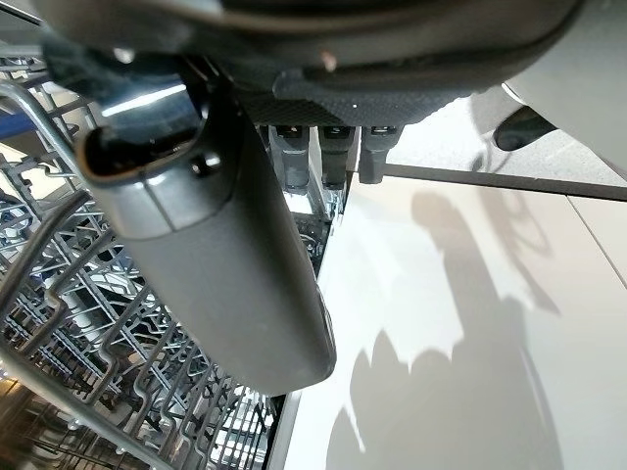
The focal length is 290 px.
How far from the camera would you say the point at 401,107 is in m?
0.067

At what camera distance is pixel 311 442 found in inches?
12.33

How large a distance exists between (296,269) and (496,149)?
0.828 m

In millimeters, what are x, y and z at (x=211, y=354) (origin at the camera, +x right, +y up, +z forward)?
(-25, -27, 74)

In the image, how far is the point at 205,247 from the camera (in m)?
0.052

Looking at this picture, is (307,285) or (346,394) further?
(346,394)

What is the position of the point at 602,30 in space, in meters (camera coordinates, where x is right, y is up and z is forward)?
(0.092, 0.068, 0.092)

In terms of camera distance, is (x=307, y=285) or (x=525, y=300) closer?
(x=307, y=285)

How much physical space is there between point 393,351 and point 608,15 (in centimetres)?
37.6

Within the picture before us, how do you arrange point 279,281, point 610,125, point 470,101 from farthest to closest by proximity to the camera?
1. point 470,101
2. point 610,125
3. point 279,281

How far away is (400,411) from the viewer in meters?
0.336

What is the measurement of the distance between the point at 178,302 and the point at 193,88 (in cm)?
4.0

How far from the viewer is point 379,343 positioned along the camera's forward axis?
411 mm

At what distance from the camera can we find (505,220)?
2.004ft

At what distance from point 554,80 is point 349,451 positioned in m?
0.339

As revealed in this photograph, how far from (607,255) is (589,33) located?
597mm

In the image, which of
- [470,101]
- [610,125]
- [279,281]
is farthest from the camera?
[470,101]

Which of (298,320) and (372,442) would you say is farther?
(372,442)

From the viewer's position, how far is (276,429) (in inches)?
13.37

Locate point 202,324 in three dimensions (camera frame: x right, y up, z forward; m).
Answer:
(-0.024, -0.017, 0.065)

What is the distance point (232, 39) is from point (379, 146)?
3.88 inches

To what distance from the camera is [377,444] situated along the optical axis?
1.020 ft

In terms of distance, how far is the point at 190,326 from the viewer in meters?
0.066
